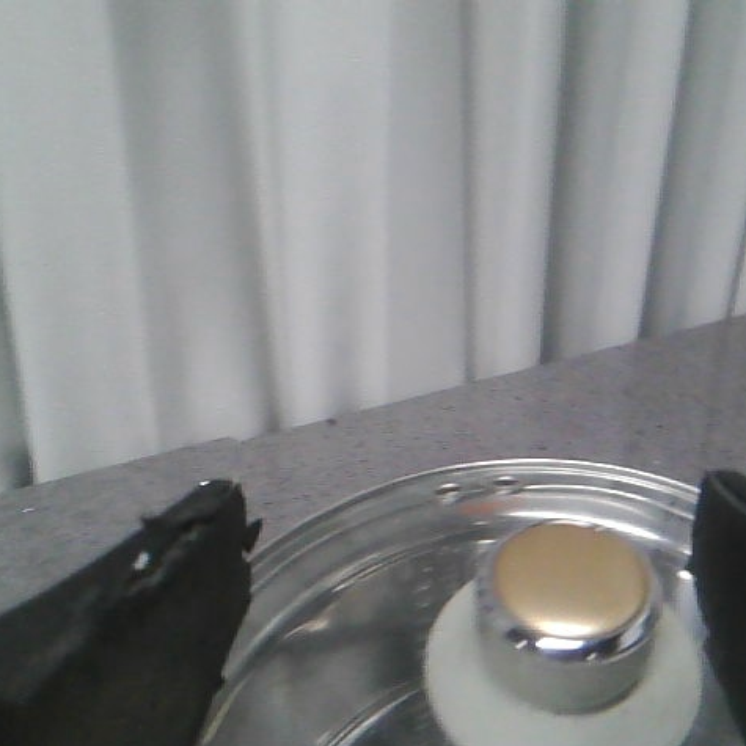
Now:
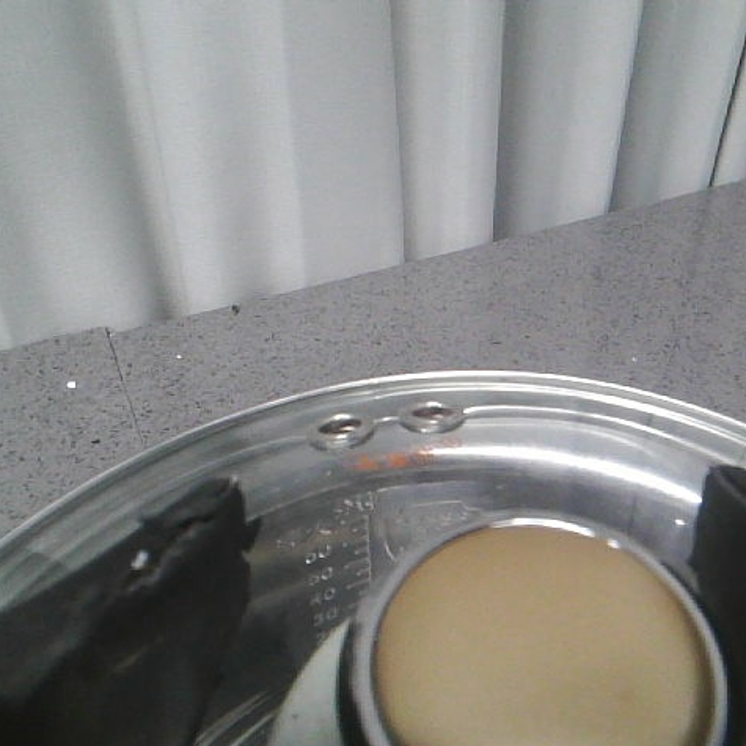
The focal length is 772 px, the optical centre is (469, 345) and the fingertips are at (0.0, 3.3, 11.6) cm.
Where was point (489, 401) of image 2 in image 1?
[539, 481]
